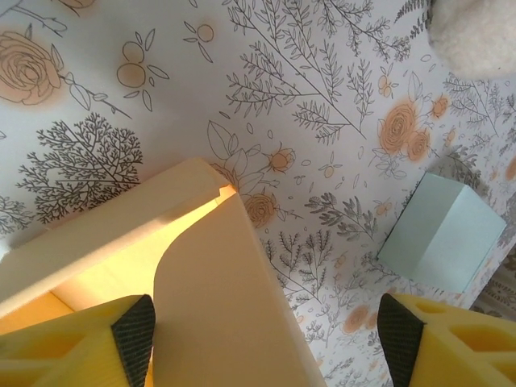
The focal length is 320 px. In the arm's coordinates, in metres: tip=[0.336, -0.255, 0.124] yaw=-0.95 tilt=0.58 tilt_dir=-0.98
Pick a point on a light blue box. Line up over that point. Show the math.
Light blue box: at (445, 234)
Where the gripper would land: (159, 184)
Offset right in the picture ≈ 0.240 m
Offset up in the picture ≈ -0.097 m
Picture right, in the arm's axes = (cos(yaw), sin(yaw)) = (cos(-0.95), sin(-0.95)) = (0.582, -0.813)
Picture up, in the arm's axes = (-sin(yaw), cos(yaw)) = (0.813, 0.582)
Move = offset right × picture right + offset up × picture up = 0.240 × (0.582, -0.813) + (-0.097) × (0.813, 0.582) = (0.061, -0.252) m
Target = tip + move = (0.336, -0.255) + (0.061, -0.252) = (0.397, -0.507) m
Distance to move = √(0.061² + (-0.252)²) = 0.259 m
Lined up before the move (within 0.02 m)? 0.259 ≥ 0.02, so no
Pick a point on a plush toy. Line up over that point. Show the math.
Plush toy: at (472, 31)
Where the gripper would land: (159, 184)
Offset right in the picture ≈ 0.188 m
Offset up in the picture ≈ 0.074 m
Picture right, in the arm's axes = (cos(yaw), sin(yaw)) = (cos(-0.95), sin(-0.95)) = (0.582, -0.813)
Picture up, in the arm's axes = (-sin(yaw), cos(yaw)) = (0.813, 0.582)
Move = offset right × picture right + offset up × picture up = 0.188 × (0.582, -0.813) + 0.074 × (0.813, 0.582) = (0.170, -0.110) m
Target = tip + move = (0.336, -0.255) + (0.170, -0.110) = (0.506, -0.365) m
Distance to move = √(0.170² + (-0.110)²) = 0.202 m
Lined up before the move (within 0.02 m)? 0.202 ≥ 0.02, so no
